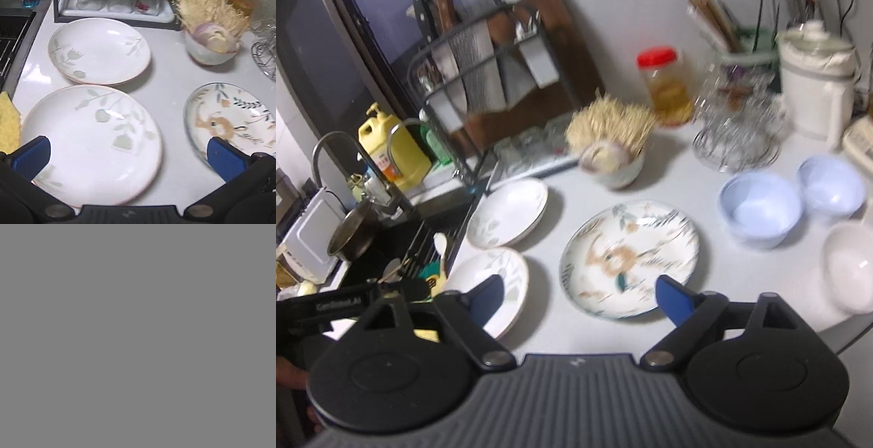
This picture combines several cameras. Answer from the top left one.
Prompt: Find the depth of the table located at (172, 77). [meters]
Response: 0.460 meters

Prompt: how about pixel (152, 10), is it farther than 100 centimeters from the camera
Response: No

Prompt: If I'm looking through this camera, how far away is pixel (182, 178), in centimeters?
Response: 34.1 centimeters

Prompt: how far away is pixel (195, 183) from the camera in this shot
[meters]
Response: 0.339 meters

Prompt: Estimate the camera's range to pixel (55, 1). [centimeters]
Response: 45.1 centimeters

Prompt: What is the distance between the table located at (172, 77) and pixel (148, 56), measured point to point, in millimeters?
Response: 67 millimeters

